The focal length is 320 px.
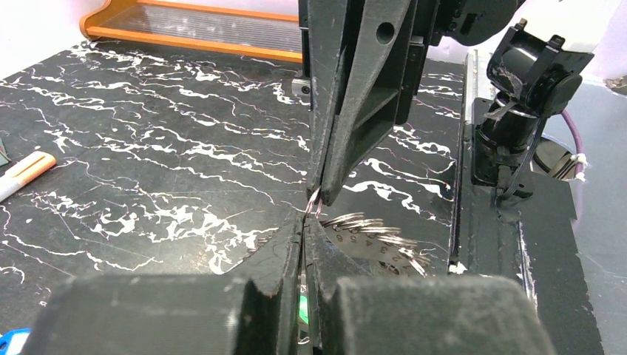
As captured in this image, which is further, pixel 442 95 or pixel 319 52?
pixel 442 95

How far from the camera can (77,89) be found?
19.57 inches

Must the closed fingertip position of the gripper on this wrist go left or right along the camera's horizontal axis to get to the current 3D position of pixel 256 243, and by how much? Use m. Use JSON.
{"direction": "left", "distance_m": 0.048}

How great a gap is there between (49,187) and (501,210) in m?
0.52

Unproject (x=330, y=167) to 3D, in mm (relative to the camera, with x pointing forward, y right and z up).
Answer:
(144, 10, 6)

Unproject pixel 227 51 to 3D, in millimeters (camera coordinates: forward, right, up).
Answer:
(563, -142, 229)

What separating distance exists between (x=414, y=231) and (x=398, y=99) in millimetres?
195

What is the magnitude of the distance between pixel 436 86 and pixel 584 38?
0.25 metres

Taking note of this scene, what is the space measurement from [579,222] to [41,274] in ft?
1.81

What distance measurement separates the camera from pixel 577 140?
435 millimetres

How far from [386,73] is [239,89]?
0.38m

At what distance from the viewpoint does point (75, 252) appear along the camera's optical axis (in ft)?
0.99

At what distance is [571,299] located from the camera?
290mm

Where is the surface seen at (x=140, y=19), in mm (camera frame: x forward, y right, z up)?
(645, -341, 329)

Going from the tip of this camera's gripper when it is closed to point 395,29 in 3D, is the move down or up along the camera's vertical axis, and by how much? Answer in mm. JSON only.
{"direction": "up", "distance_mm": 84}

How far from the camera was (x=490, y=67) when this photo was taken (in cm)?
38.0

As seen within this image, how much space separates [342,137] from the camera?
5.70 inches

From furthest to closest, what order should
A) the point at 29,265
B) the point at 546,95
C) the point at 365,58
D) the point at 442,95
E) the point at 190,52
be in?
the point at 190,52 → the point at 442,95 → the point at 546,95 → the point at 29,265 → the point at 365,58

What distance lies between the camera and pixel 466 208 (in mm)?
366

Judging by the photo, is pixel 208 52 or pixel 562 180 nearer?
pixel 562 180

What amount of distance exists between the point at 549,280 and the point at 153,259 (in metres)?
0.38

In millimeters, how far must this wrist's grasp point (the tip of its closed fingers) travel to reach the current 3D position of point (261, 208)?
207

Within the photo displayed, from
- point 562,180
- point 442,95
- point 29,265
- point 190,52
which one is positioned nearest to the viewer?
point 29,265

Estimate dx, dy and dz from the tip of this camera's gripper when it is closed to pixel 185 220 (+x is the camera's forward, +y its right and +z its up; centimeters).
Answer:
(18.5, -12.6, -2.4)

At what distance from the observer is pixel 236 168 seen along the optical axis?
0.39m

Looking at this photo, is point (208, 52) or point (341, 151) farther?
point (208, 52)

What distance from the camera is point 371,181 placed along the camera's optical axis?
1.264 ft
